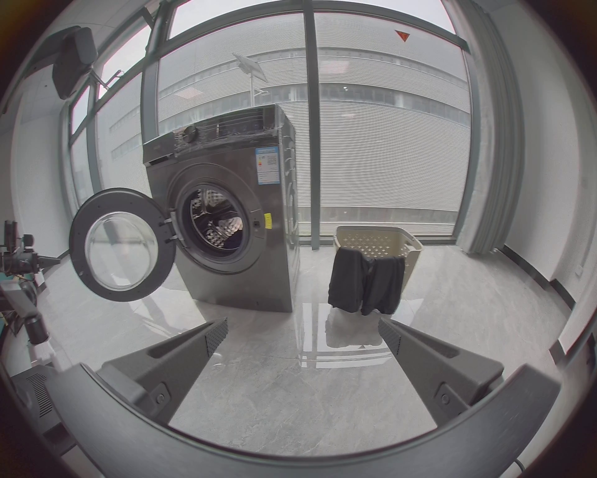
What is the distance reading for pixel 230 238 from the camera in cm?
79.3

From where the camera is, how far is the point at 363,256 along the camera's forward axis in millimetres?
580

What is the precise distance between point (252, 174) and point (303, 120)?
82.9 centimetres

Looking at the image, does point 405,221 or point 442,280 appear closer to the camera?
point 442,280

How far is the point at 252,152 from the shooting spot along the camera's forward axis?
43.3 centimetres

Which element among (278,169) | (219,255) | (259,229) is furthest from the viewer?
(219,255)

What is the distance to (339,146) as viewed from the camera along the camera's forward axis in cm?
107.3

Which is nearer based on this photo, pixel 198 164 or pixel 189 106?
pixel 198 164

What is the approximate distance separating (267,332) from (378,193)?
1.246m

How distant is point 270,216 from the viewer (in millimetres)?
520

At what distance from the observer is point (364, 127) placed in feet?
3.258

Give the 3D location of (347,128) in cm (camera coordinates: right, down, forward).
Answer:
(35.3, -79.7, 100.9)

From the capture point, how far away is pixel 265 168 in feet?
1.484

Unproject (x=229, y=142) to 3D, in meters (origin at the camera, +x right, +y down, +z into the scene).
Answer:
(-0.210, -0.288, 0.419)

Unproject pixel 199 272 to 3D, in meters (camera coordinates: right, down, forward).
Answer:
(-0.471, 0.160, 0.681)

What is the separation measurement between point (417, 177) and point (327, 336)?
53.75 inches

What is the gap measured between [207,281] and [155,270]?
0.800 ft

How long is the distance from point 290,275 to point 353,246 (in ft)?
1.320

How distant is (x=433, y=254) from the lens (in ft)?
3.689

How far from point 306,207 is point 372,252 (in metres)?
0.646

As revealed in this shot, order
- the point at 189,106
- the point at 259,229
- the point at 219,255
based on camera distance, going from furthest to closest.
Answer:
the point at 189,106 > the point at 219,255 > the point at 259,229

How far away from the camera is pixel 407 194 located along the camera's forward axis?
1.187 metres
